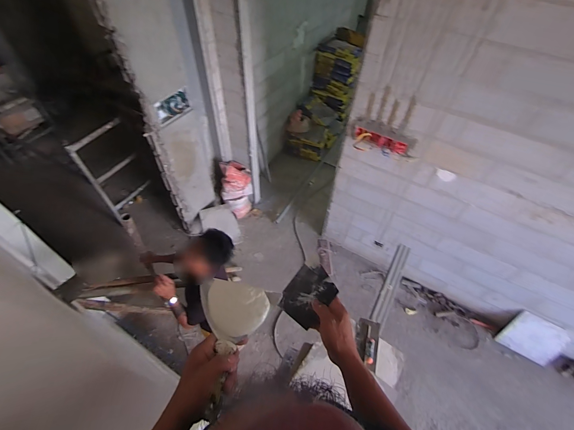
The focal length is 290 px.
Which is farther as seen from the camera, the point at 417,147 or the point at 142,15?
the point at 417,147

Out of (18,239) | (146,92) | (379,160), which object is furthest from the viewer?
(379,160)

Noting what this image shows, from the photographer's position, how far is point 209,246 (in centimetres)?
158.0

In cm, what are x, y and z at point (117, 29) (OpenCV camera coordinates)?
(-102.4, -111.9, 175.5)

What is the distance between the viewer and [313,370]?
1.459 metres

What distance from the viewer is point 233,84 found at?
2.674 meters

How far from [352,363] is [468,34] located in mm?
1850

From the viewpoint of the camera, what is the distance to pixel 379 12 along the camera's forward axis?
1699mm

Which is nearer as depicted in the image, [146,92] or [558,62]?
[558,62]

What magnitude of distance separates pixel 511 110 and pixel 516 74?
0.208 meters

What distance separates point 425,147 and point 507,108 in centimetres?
52.3

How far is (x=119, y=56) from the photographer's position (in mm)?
1861

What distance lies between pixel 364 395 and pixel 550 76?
75.85 inches

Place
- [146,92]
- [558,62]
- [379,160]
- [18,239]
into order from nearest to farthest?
[558,62], [18,239], [146,92], [379,160]

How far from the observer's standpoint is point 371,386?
487mm

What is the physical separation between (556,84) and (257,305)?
2.003 meters

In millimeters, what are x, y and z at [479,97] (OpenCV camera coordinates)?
(1163, -712, 1755)

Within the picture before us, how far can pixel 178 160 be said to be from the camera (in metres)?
2.769

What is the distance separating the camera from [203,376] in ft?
1.419

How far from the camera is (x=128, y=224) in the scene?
165.3 cm

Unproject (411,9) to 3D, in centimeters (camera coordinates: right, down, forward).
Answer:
(69.2, -114.6, 161.4)

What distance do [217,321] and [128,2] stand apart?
6.730 ft

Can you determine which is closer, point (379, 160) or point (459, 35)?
point (459, 35)
